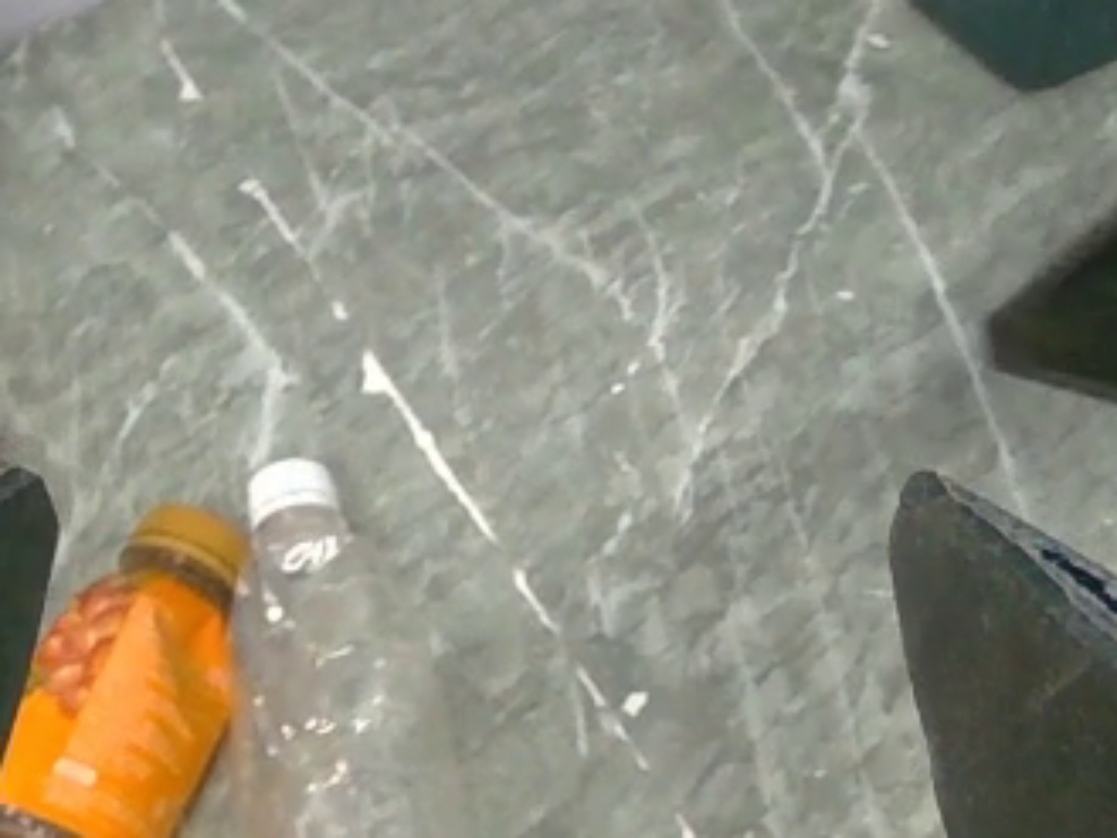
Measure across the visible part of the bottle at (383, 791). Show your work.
True size ≈ 6.1 cm
Edges: (247, 807), (459, 783)
Size in the image = sqrt((459 - 247)^2 + (807 - 783)^2) = 213 px
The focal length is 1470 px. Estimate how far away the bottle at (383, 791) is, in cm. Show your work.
Depth = focal length * true size / size in the image = 1470 * 6.1 / 213 = 42.1 cm
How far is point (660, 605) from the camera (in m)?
0.482
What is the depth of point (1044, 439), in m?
0.499
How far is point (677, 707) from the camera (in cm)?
46.0
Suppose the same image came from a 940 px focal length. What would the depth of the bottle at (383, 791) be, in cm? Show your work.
Depth = focal length * true size / size in the image = 940 * 6.1 / 213 = 26.9 cm
